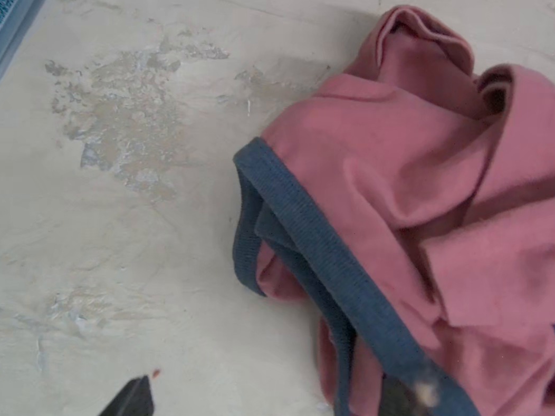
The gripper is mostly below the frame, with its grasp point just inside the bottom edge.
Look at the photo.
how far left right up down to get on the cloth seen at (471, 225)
right by 7.5 cm / up by 2.3 cm
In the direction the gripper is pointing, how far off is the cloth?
4.5 cm
